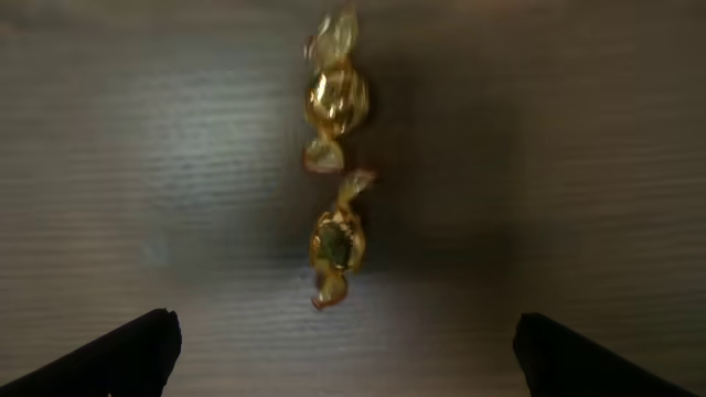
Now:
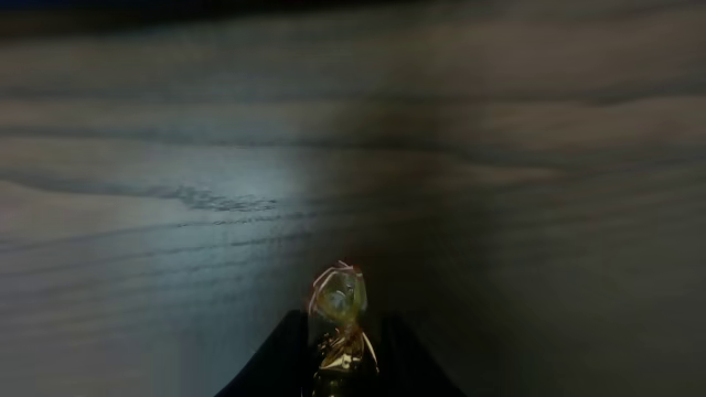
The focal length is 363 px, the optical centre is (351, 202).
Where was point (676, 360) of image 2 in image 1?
[645, 169]
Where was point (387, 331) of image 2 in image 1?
on the gripper
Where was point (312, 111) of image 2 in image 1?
out of view
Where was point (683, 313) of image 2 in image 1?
[659, 131]
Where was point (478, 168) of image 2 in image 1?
out of view
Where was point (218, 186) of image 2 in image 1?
out of view
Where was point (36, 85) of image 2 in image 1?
out of view
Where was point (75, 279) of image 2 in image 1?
[150, 62]
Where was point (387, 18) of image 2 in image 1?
out of view
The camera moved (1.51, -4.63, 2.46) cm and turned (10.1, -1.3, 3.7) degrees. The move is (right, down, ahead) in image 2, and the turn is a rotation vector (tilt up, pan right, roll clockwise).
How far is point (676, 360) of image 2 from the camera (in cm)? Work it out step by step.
Match in image 1: (645, 169)
Lens distortion: small
Without the rotation = (645, 169) rotated by (-10.1, 1.3, -3.7) degrees = (657, 214)
Shift in y = 214 − 360 = -146 px
Pixels from centre = 214 − 202 = 12 px
Depth = (focal length × move down − pixels from centre × move ahead) ÷ shift = (363 × (-4.63) − 12 × 2.46) ÷ (-146) = (-1680.69 − 29.52) ÷ (-146) = -1710.21 ÷ (-146) = 11.7 cm
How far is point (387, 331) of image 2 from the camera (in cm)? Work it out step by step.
Match in image 1: it moves with the camera, so can't triangulate
Depth ≈ 8.2 cm
